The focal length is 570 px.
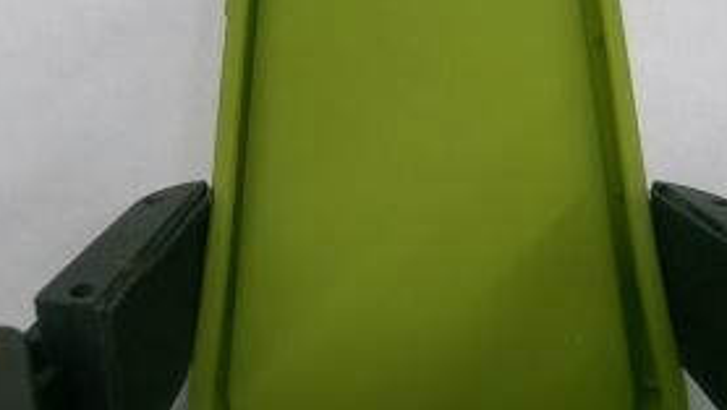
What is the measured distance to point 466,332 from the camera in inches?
3.58

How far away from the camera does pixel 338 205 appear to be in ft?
0.314

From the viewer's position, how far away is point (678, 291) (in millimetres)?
85

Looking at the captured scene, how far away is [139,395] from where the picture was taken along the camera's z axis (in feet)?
0.224

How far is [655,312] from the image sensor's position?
87mm

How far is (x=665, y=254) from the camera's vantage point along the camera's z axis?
3.44 inches

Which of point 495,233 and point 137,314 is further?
point 495,233

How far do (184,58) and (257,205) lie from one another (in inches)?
1.66

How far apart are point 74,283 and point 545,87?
0.081 meters

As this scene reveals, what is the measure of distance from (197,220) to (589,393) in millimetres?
66

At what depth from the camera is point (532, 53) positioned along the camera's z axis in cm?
10.3

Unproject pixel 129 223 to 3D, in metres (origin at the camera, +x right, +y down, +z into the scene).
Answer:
(-0.032, 0.002, 0.078)

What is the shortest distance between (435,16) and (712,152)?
0.061 meters

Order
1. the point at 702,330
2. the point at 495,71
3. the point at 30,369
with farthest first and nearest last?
the point at 495,71 > the point at 702,330 > the point at 30,369

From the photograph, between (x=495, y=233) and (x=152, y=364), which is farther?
(x=495, y=233)

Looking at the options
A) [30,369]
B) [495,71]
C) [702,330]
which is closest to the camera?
[30,369]

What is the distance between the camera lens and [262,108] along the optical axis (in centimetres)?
10.0

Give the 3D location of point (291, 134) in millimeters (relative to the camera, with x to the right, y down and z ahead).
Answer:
(-12, -12, 98)

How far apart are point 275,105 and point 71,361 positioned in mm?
54

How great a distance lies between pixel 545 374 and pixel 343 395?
0.032 metres

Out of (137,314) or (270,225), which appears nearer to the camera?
(137,314)

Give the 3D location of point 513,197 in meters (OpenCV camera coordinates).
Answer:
(0.025, -0.001, 0.096)

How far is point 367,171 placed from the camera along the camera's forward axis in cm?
9.7
